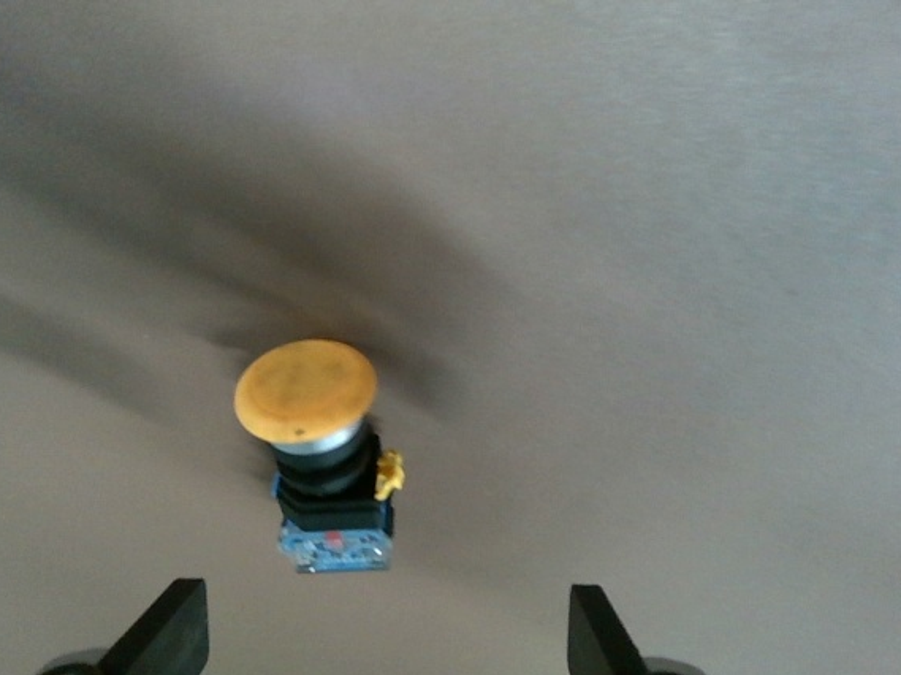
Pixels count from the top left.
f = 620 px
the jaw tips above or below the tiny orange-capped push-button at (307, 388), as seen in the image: below
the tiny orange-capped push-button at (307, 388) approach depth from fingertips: 0.7 cm
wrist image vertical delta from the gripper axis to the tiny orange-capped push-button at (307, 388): 6.1 cm up
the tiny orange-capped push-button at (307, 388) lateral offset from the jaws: 2.2 cm to the left
